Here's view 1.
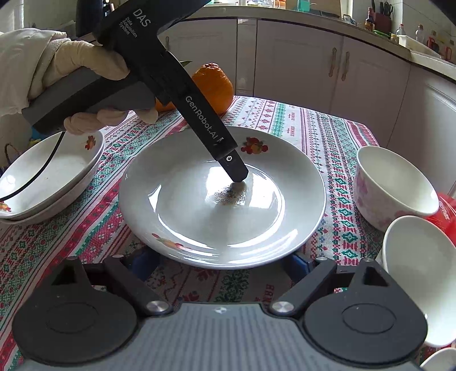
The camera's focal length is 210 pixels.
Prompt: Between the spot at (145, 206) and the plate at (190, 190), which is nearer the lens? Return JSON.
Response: {"result": "spot at (145, 206)"}

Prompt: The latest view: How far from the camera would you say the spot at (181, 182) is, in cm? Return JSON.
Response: {"result_cm": 18.7}

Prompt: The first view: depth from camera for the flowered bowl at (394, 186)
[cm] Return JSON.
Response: {"result_cm": 19.1}

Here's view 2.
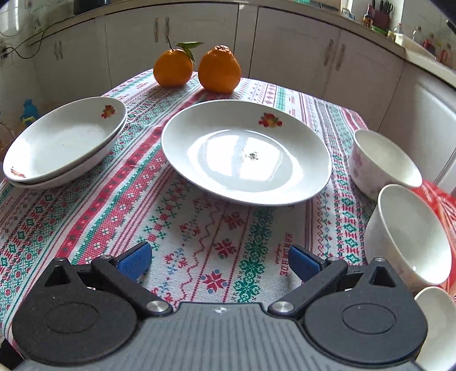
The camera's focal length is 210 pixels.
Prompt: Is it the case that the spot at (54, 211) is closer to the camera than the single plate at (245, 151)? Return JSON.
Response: {"result": true}

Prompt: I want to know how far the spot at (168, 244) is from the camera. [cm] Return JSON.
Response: {"result_cm": 16.0}

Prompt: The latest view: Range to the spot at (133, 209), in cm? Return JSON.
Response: {"result_cm": 17.9}

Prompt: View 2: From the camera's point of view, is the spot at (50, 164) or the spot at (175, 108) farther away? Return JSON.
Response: {"result": "spot at (175, 108)"}

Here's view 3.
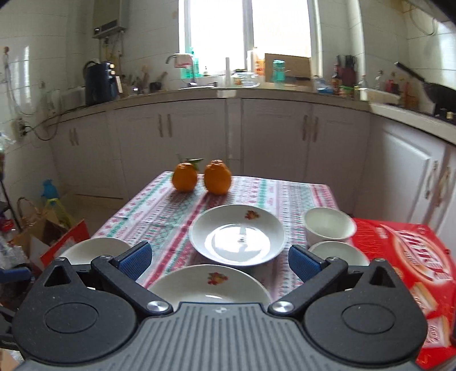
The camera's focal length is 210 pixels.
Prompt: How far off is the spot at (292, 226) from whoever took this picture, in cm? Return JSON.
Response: {"result_cm": 45.4}

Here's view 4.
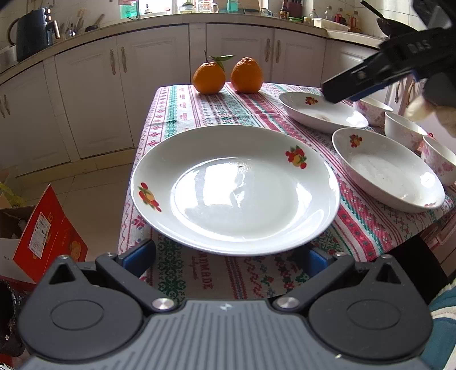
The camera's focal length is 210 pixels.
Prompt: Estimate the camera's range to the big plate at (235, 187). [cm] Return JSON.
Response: {"result_cm": 20.6}

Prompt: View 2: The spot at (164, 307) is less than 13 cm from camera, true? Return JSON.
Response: {"result": true}

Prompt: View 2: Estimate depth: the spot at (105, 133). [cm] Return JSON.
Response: {"result_cm": 24.3}

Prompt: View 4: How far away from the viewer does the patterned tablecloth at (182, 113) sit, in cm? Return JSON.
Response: {"result_cm": 36.7}

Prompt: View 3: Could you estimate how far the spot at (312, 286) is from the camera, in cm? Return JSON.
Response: {"result_cm": 6.7}

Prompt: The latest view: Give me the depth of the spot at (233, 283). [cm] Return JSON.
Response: {"result_cm": 13.2}

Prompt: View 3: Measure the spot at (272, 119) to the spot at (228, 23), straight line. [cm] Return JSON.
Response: {"result_cm": 103.6}

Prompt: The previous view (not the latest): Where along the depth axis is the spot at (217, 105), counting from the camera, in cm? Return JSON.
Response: {"result_cm": 109.2}

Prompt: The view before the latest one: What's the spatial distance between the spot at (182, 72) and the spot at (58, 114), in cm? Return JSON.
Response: {"result_cm": 115.0}

